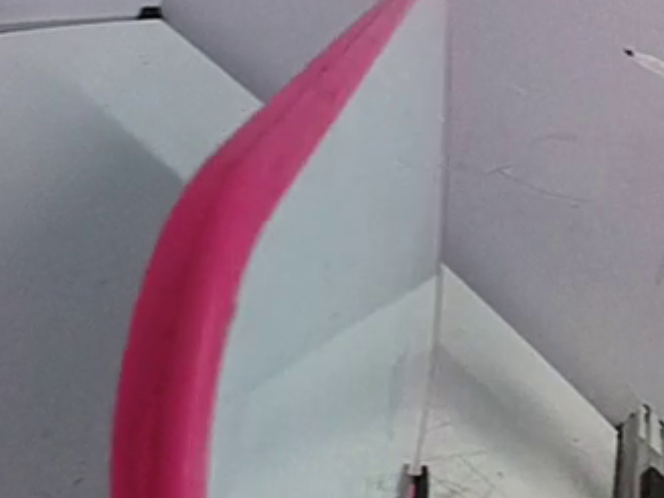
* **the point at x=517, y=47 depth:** 66cm
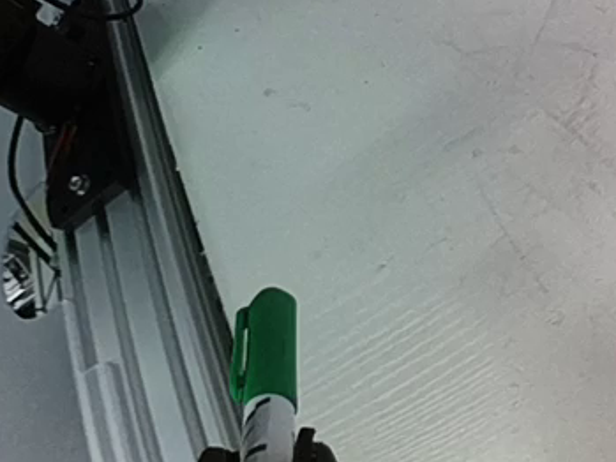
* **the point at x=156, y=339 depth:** 31cm
